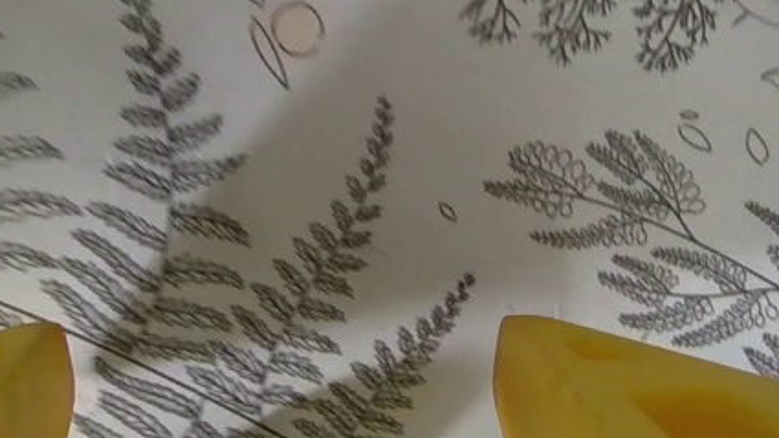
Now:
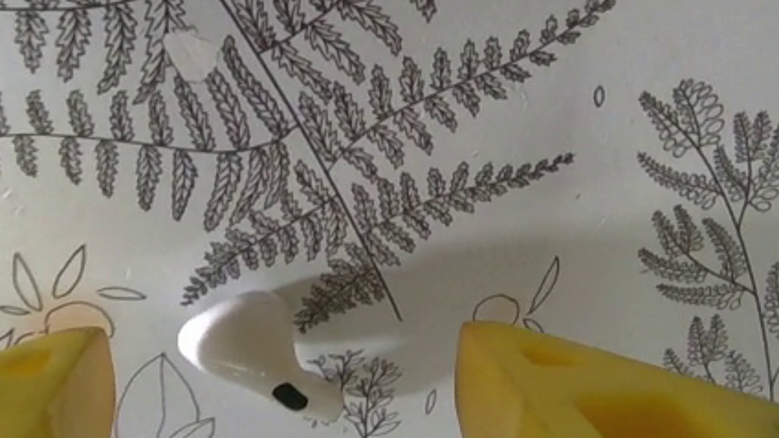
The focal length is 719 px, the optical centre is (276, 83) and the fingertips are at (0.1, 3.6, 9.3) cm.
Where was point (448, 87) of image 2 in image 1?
[308, 286]
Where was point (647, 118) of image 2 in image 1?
[509, 201]
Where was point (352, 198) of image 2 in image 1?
[302, 435]
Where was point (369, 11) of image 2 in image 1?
[193, 268]
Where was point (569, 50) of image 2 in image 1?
[386, 193]
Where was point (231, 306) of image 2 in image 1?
out of view
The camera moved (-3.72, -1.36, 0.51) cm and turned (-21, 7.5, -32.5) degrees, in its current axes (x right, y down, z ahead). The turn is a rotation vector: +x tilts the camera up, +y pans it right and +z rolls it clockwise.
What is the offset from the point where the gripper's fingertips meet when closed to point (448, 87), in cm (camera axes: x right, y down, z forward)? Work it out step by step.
Match in image 1: (308, 286)
Lens distortion: small
Without the rotation = (308, 286) rotated by (21, -7.5, 32.5) degrees = (179, -9)
Shift in x = 179 - 448 = -269 px
Pixels from centre = 179 - 276 = -97 px
Depth = (focal length * move right - pixels from centre * move ahead) / shift = (719 * (-3.72) - (-97) * 0.51) / (-269) = (-2674.68 - (-49.47)) / (-269) = -2625.21 / (-269) = 9.8 cm
Right of the camera = (x - centre x) * depth / focal length = (448 - 276) * 9.8 / 719 = 2.3 cm
Down from the camera = (y - centre y) * depth / focal length = (87 - 83) * 9.8 / 719 = 0.1 cm
From the fingertips = (right, down, depth) - fingertips = (2.3, 0.1, 9.8) - (0.1, 3.6, 9.3) = (2.2, -3.5, 0.5) cm
Between the fingers? no
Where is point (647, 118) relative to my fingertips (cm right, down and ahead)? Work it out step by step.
Match in image 1: (509, 201)
Lens distortion: small
Without the rotation = (509, 201) rotated by (21, -7.5, 32.5) degrees = (386, 26)
Shift in x = 386 - 647 = -261 px
Pixels from centre = 386 - 276 = 110 px
Depth = (focal length * move right - pixels from centre * move ahead) / shift = (719 * (-3.72) - 110 * 0.51) / (-261) = (-2674.68 - 56.1) / (-261) = -2730.78 / (-261) = 10.5 cm
Right of the camera = (x - centre x) * depth / focal length = (647 - 276) * 10.5 / 719 = 5.4 cm
Down from the camera = (y - centre y) * depth / focal length = (118 - 83) * 10.5 / 719 = 0.5 cm
From the fingertips = (right, down, depth) - fingertips = (5.4, 0.5, 10.5) - (0.1, 3.6, 9.3) = (5.3, -3.1, 1.2) cm
Between the fingers? no
